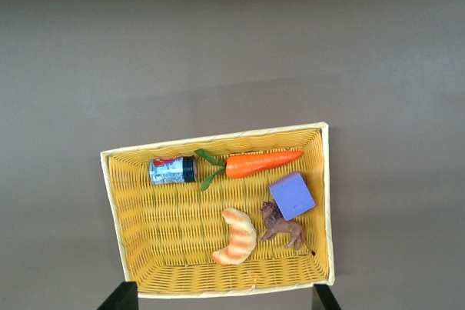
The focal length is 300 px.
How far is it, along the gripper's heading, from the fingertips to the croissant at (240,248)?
Close to 38.6 cm.

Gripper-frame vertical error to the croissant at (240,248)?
Shift 11.0 cm down.

